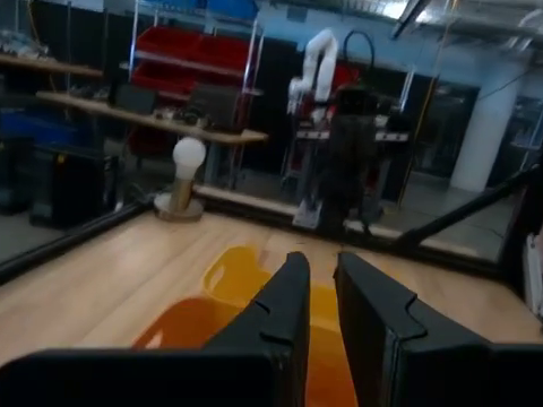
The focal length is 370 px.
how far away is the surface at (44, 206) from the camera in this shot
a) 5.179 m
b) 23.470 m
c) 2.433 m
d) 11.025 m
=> c) 2.433 m
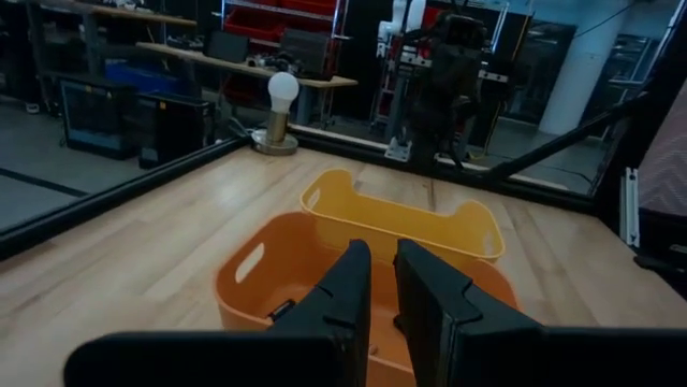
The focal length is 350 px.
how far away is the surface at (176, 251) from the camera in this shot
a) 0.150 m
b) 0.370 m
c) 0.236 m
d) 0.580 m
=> b) 0.370 m
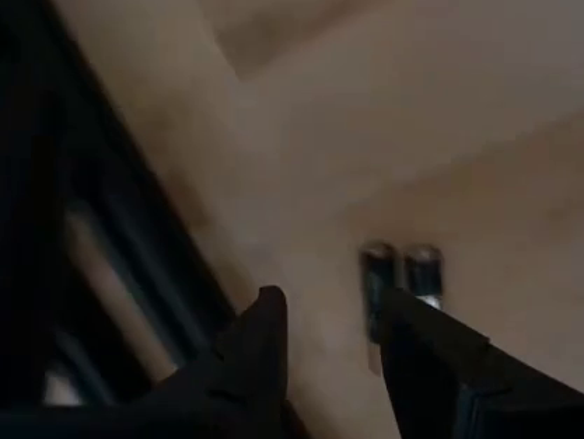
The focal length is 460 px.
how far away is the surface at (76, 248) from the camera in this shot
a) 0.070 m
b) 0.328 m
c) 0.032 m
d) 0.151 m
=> d) 0.151 m
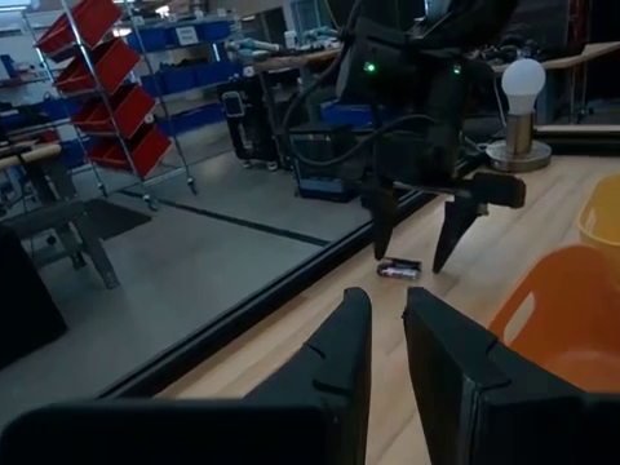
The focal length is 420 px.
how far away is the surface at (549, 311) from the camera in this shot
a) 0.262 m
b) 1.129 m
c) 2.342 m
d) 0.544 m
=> a) 0.262 m
